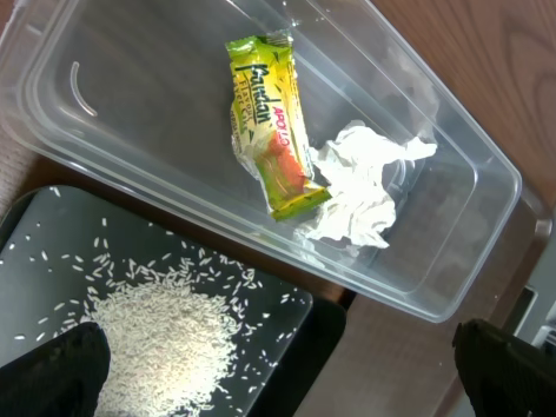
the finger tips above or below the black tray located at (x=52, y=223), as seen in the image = below
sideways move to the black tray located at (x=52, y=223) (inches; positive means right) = -6
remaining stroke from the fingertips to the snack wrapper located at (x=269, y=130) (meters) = 0.19
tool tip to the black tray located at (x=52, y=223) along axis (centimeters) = 14
